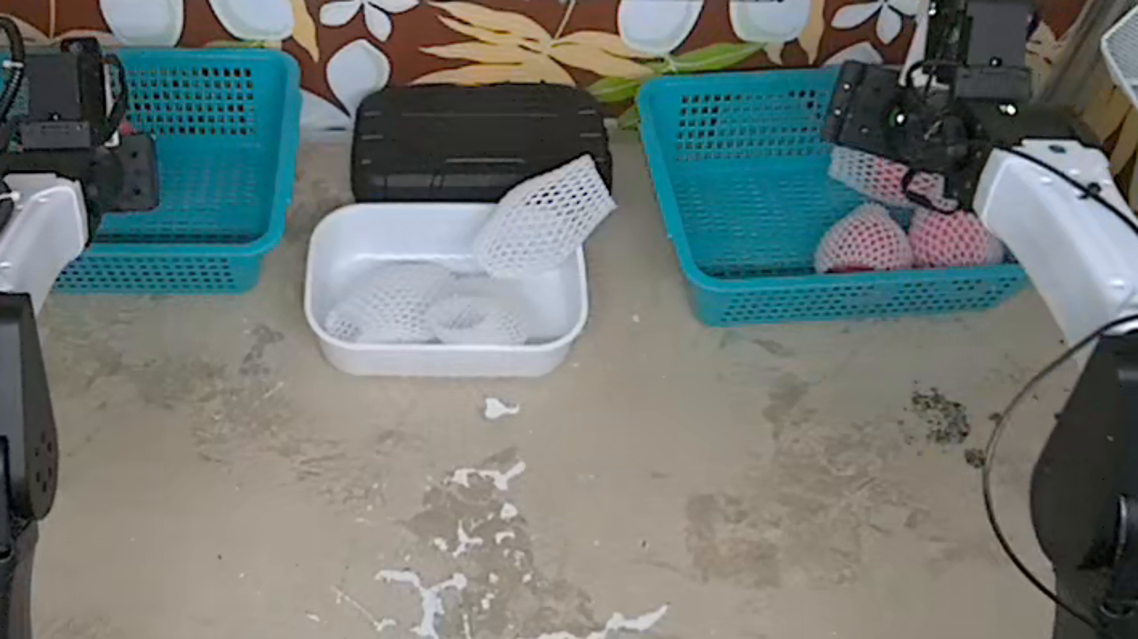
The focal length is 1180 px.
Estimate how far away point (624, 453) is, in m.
1.007
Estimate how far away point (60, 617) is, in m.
0.908
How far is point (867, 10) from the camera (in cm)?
114.3
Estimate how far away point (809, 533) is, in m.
0.957
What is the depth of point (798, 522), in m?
0.965
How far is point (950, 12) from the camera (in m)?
0.784
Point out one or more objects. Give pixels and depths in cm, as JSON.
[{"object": "removed white foam net", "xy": [399, 305], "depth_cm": 101.0}, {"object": "white rectangular tub", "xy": [413, 302], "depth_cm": 101.4}]
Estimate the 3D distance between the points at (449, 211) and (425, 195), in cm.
3.2
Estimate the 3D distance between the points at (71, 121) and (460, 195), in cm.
38.7
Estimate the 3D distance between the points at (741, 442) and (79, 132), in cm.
60.3
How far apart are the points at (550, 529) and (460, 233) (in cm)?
28.3
